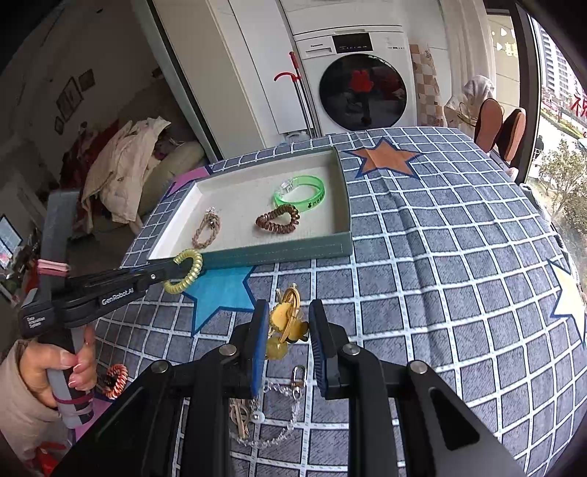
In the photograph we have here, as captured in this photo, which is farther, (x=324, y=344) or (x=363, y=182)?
(x=363, y=182)

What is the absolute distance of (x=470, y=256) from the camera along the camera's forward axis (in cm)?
18.8

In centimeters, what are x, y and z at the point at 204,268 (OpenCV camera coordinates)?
(-11.0, 2.4, 28.6)

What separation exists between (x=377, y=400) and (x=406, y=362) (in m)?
0.137

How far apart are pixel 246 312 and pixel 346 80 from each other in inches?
48.84

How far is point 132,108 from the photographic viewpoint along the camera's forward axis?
3.774 ft

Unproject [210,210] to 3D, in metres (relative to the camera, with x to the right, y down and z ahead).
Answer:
(-0.132, -0.069, 0.366)

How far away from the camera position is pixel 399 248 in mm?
226

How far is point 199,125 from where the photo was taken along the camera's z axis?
39.59 inches

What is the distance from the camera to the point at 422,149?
1.126ft

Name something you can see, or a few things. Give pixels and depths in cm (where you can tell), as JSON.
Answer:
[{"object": "copper coil", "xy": [120, 378], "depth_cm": 19.0}, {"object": "gold bangle", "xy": [290, 299]}, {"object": "bead chain", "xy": [283, 415]}]

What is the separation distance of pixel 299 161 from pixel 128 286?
329mm

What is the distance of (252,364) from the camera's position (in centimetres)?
6.8

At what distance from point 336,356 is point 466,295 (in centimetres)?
18.4

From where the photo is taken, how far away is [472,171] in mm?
268

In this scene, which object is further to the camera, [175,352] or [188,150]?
[188,150]

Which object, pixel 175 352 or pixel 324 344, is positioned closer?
pixel 324 344

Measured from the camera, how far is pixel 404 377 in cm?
6.0
